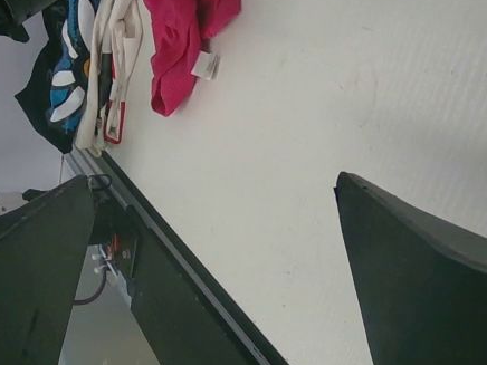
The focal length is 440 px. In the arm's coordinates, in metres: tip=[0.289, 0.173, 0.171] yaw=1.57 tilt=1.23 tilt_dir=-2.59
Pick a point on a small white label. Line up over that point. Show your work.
Small white label: at (208, 61)
Going straight down, the gripper lands at: (457, 171)
Offset right in the image ≈ -0.244 m
Offset up in the image ≈ 0.103 m
Image right, in the arm's axes = (cos(yaw), sin(yaw)) = (cos(1.57), sin(1.57)) = (0.001, 1.000)
Image up, in the arm's axes = (-sin(yaw), cos(yaw)) = (-1.000, 0.001)
Move = offset right · image right + offset up · image up = -0.244 · (0.001, 1.000) + 0.103 · (-1.000, 0.001) = (-0.103, -0.244) m
New position = tip + move = (0.289, 0.173) + (-0.103, -0.244) = (0.186, -0.071) m
Distance to move = √((-0.103)² + (-0.244)²) = 0.265 m
Lined up before moving (within 0.02 m)? 0.265 ≥ 0.02, so no
